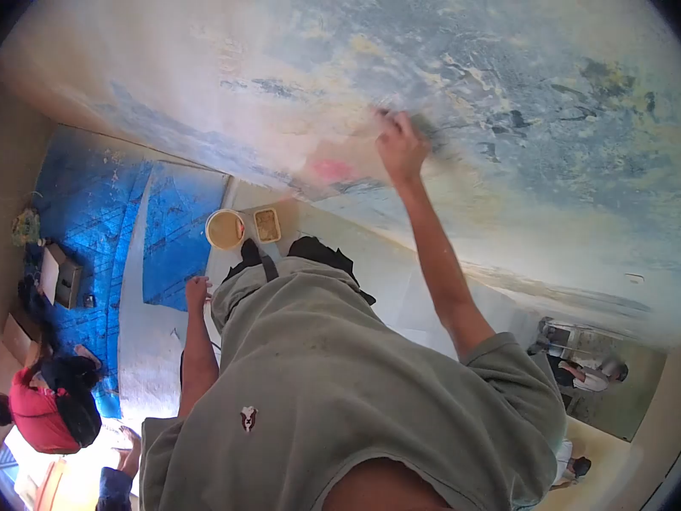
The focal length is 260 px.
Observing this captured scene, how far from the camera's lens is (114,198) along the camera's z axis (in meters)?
0.98

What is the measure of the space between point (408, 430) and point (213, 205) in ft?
4.34

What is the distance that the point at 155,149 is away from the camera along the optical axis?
1.01 metres

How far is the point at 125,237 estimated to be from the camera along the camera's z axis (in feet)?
3.45

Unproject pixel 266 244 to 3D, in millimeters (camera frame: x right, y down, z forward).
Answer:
(-388, -56, 1350)

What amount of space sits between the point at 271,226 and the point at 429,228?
1.05m

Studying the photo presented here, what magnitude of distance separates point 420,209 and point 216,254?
1138 mm

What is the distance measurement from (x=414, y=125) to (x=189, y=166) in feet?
3.89

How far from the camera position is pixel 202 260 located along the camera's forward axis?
1225 mm

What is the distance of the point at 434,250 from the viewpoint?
419 mm

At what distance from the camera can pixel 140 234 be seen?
3.562 ft

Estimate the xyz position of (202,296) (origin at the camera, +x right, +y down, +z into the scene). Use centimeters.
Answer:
(-33.4, 9.8, 56.5)

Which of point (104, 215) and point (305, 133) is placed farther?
point (104, 215)

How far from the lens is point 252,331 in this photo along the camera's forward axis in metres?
0.33

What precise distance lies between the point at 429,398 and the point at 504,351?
0.387ft

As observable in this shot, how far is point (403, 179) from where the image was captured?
41.4cm

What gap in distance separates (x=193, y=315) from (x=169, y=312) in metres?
0.99

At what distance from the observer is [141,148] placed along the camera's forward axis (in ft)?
3.32

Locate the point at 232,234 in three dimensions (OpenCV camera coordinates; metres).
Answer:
(-0.536, -0.107, 1.223)
